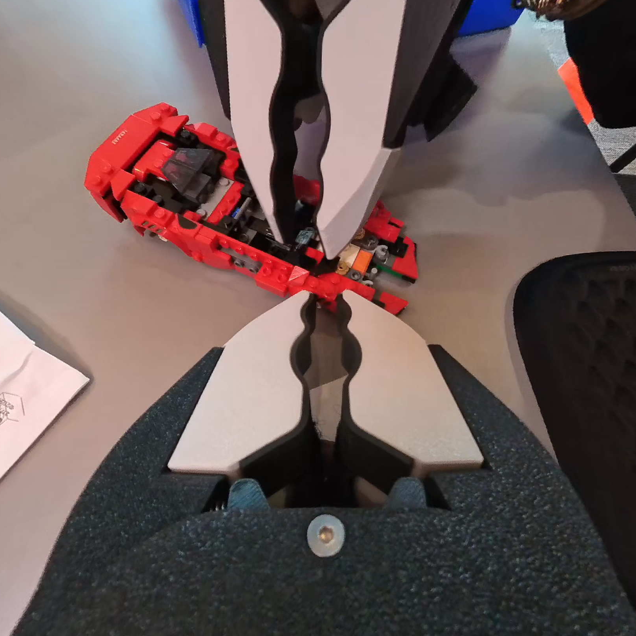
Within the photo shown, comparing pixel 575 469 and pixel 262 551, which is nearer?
pixel 262 551

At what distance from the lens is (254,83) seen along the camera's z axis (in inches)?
4.75

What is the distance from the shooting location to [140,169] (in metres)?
0.158

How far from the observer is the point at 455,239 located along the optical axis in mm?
194

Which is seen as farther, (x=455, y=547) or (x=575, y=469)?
(x=575, y=469)

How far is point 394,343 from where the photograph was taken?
9.5 centimetres

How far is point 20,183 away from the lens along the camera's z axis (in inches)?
7.29

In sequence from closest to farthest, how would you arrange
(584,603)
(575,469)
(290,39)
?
(584,603) → (290,39) → (575,469)

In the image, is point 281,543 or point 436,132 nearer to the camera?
point 281,543

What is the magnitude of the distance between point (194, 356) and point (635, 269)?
0.801ft

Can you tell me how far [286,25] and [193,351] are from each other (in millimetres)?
137

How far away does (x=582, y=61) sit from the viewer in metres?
0.181

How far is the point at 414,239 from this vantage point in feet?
0.630

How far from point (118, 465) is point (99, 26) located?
323 millimetres

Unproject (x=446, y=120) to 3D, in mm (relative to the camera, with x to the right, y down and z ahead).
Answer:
(51, -78, 122)

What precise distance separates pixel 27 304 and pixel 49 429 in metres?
0.064

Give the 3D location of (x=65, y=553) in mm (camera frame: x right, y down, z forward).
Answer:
(-41, 38, 53)

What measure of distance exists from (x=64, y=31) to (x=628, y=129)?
6.326 ft

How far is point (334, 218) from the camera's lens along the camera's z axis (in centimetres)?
12.9

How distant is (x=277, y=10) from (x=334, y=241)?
0.267 ft

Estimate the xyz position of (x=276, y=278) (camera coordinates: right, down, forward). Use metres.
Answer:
(-0.020, -0.019, 0.154)

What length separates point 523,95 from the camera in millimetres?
249

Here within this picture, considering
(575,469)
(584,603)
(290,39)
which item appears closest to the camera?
(584,603)
